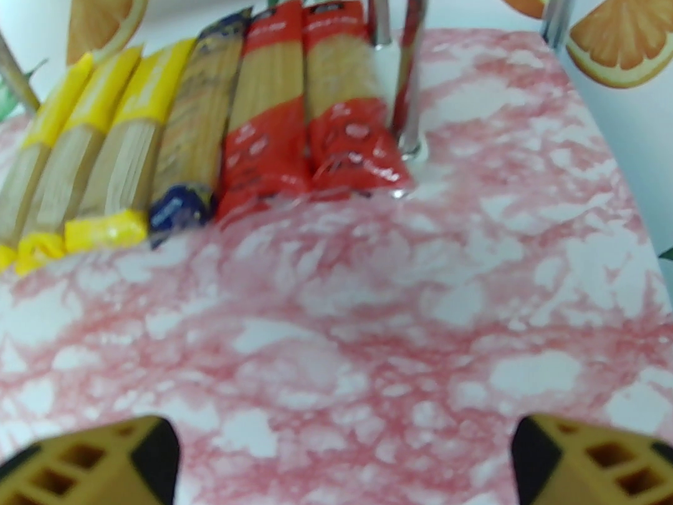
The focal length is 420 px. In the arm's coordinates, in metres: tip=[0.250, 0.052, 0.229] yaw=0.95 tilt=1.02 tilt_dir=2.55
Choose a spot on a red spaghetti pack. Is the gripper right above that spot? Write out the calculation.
Red spaghetti pack: at (266, 168)
Going straight down, the gripper lands at: (368, 465)
Error right in the image ≈ -0.062 m
Error up in the image ≈ 0.188 m
Image right, in the arm's axes = (cos(yaw), sin(yaw)) = (cos(0.95), sin(0.95)) = (0.582, 0.813)
Image up, in the arm's axes = (-sin(yaw), cos(yaw)) = (-0.813, 0.582)
Move = error right · image right + error up · image up = -0.062 · (0.582, 0.813) + 0.188 · (-0.813, 0.582) = (-0.189, 0.059) m
Target = tip + move = (0.250, 0.052) + (-0.189, 0.059) = (0.061, 0.111) m
Length of the move = √((-0.189)² + 0.059²) = 0.198 m
Lined up (within 0.02 m)? 0.198 ≥ 0.02, so no
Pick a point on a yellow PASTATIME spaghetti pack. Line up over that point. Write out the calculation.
Yellow PASTATIME spaghetti pack: at (58, 197)
Going straight down, the gripper lands at: (368, 465)
Error right in the image ≈ -0.267 m
Error up in the image ≈ 0.193 m
Image right, in the arm's axes = (cos(yaw), sin(yaw)) = (cos(0.95), sin(0.95)) = (0.582, 0.813)
Image up, in the arm's axes = (-sin(yaw), cos(yaw)) = (-0.813, 0.582)
Move = error right · image right + error up · image up = -0.267 · (0.582, 0.813) + 0.193 · (-0.813, 0.582) = (-0.312, -0.105) m
Target = tip + move = (0.250, 0.052) + (-0.312, -0.105) = (-0.062, -0.053) m
Length of the move = √((-0.312)² + (-0.105)²) = 0.329 m
Lined up to begin with (within 0.02 m)? 0.329 ≥ 0.02, so no
